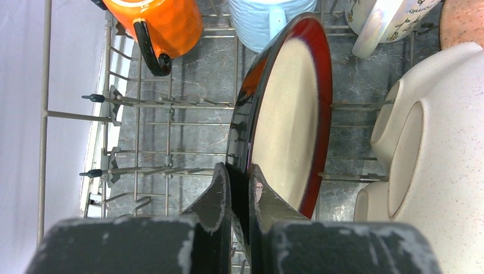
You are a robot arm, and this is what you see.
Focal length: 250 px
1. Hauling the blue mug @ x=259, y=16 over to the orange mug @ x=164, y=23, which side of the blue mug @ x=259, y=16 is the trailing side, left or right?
right
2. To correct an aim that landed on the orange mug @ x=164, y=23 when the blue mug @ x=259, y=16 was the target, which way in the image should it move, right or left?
right
